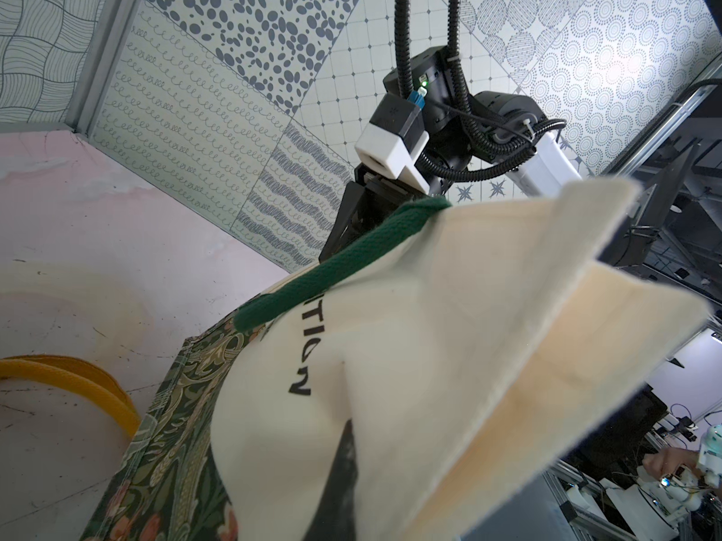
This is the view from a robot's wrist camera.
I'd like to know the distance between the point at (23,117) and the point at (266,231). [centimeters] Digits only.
43.7
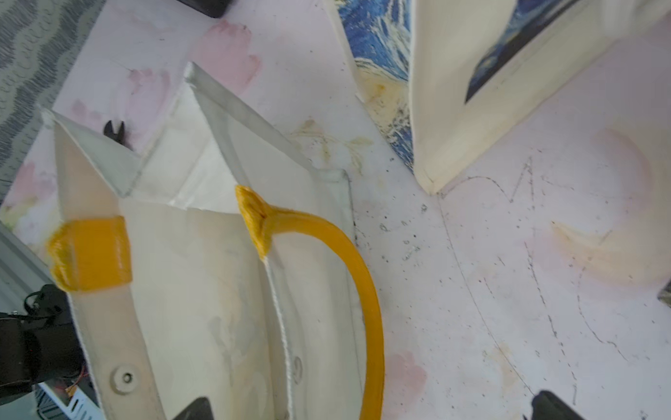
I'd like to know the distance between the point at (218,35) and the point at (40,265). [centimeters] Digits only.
41.2
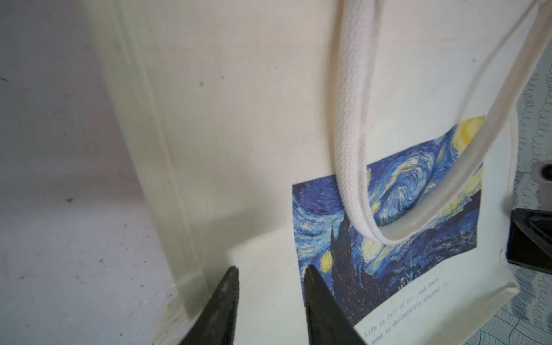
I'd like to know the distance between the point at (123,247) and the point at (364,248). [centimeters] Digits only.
17.4
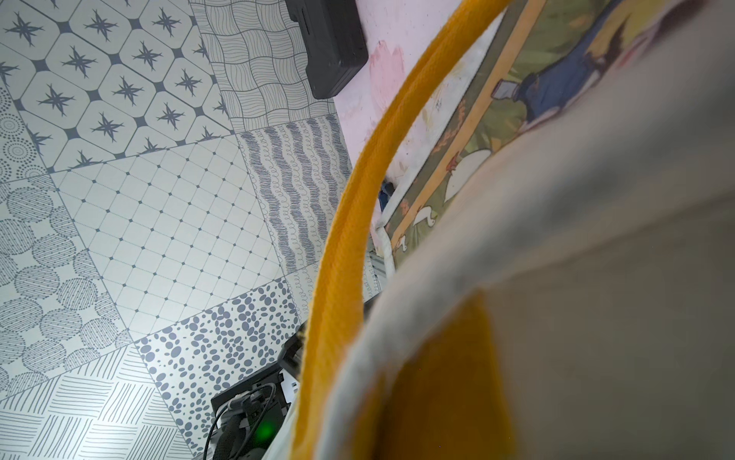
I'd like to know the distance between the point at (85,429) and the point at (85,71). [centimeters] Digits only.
67.6
